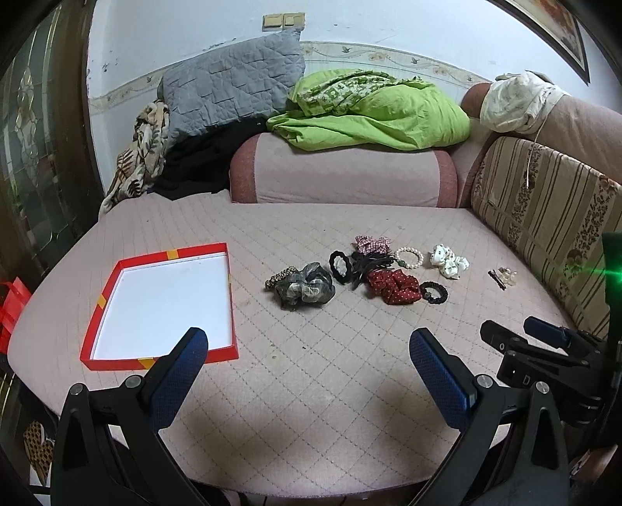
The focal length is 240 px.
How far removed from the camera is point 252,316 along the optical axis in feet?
1.174

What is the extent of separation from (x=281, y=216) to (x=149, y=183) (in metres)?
0.616

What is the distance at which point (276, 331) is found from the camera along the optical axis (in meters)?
0.336

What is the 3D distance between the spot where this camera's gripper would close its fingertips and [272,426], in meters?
0.182

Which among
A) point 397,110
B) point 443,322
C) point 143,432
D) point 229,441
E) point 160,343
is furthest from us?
point 397,110

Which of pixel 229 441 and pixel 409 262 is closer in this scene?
pixel 229 441

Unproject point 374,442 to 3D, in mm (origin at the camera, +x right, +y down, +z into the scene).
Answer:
(73, 205, 204)

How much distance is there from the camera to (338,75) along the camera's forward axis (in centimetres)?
62.8

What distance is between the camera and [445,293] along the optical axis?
392 millimetres

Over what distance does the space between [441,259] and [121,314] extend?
62.6 cm

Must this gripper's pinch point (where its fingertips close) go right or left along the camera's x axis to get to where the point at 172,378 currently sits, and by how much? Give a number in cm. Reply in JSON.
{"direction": "left", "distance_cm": 5.1}

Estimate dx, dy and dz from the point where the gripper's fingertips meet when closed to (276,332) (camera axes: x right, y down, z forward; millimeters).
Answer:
(-47, 69, 204)

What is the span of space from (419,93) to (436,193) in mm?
368

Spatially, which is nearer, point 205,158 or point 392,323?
point 392,323

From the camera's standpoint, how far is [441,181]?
71.6 centimetres

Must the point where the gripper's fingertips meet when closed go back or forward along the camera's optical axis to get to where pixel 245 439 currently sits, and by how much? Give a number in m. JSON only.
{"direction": "forward", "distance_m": 0.075}

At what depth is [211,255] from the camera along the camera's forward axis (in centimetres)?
47.0

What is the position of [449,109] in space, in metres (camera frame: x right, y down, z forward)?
(0.499, -0.539, 0.621)

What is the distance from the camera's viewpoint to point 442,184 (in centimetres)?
71.8

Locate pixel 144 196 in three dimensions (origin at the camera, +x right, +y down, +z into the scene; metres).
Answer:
(-0.648, -0.249, 0.749)

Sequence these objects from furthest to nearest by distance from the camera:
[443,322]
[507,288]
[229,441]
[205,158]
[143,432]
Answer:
[205,158] > [507,288] > [443,322] > [229,441] > [143,432]

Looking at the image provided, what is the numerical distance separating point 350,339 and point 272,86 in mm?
834

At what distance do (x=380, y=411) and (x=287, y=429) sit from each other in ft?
0.364

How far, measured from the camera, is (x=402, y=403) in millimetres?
240

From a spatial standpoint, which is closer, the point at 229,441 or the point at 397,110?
the point at 229,441

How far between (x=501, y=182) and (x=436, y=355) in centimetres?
78.9

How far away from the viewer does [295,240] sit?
0.541 meters
